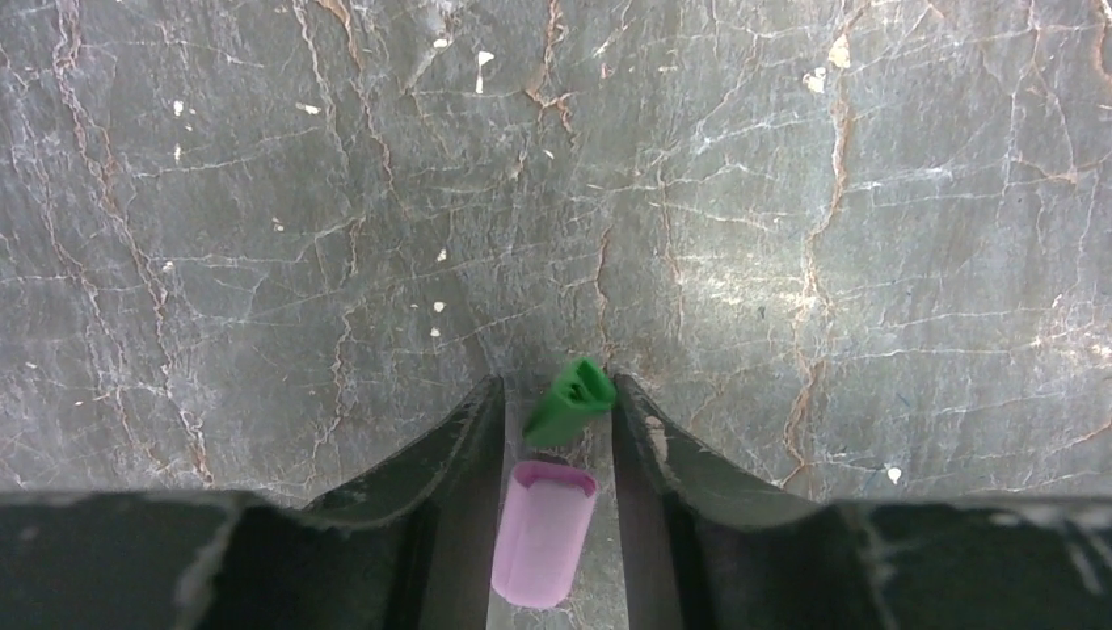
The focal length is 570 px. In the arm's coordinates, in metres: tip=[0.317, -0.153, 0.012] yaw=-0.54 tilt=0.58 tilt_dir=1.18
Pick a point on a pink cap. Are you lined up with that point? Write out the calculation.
Pink cap: at (554, 491)
Where the gripper would land: (557, 387)
Error right in the picture ≈ 0.000 m
Error up in the picture ≈ -0.022 m
Picture right, in the arm's axes = (cos(yaw), sin(yaw)) = (cos(-0.54), sin(-0.54)) = (0.858, -0.514)
Picture up, in the arm's axes = (-sin(yaw), cos(yaw)) = (0.514, 0.858)
Move = error right · picture right + error up · picture up = 0.000 · (0.858, -0.514) + (-0.022) · (0.514, 0.858) = (-0.011, -0.019) m
New position = tip + move = (0.317, -0.153) + (-0.011, -0.019) = (0.306, -0.172) m
Length of the move = √((-0.011)² + (-0.019)²) = 0.022 m
Lined up (within 0.02 m)? 0.022 ≥ 0.02, so no
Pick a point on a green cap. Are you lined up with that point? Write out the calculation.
Green cap: at (581, 397)
Where the gripper would land: (557, 387)
Error right in the picture ≈ 0.007 m
Error up in the picture ≈ 0.000 m
Picture right, in the arm's axes = (cos(yaw), sin(yaw)) = (cos(-0.54), sin(-0.54)) = (0.858, -0.514)
Picture up, in the arm's axes = (-sin(yaw), cos(yaw)) = (0.514, 0.858)
Move = error right · picture right + error up · picture up = 0.007 · (0.858, -0.514) + 0.000 · (0.514, 0.858) = (0.006, -0.004) m
New position = tip + move = (0.317, -0.153) + (0.006, -0.004) = (0.323, -0.157) m
Length of the move = √(0.006² + (-0.004)²) = 0.007 m
Lined up (within 0.02 m)? 0.007 < 0.02, so yes
